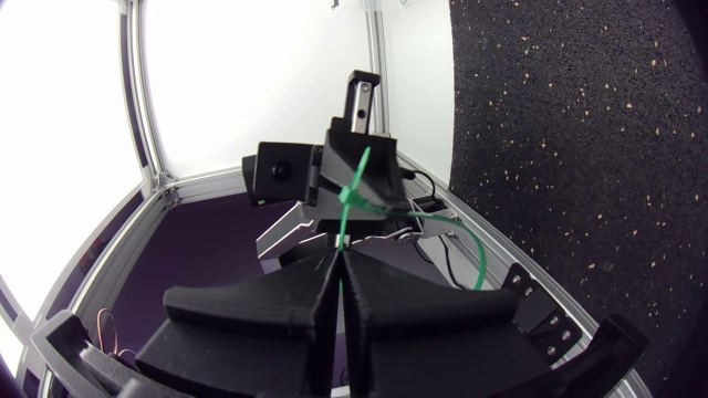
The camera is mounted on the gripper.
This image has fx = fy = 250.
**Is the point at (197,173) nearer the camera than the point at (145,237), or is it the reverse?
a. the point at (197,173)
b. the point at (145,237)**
b

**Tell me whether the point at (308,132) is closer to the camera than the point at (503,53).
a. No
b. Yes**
a

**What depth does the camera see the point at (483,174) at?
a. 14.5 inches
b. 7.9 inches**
a

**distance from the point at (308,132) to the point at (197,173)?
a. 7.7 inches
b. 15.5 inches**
b

